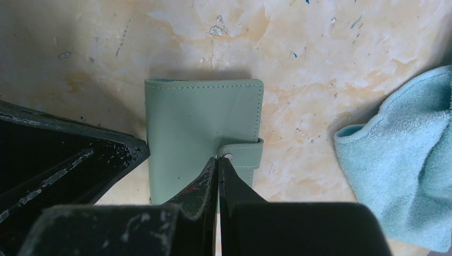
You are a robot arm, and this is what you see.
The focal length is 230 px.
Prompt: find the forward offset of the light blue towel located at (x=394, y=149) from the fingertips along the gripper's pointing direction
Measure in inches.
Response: It's 1.3 inches.

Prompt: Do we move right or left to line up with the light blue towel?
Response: I'd say right.

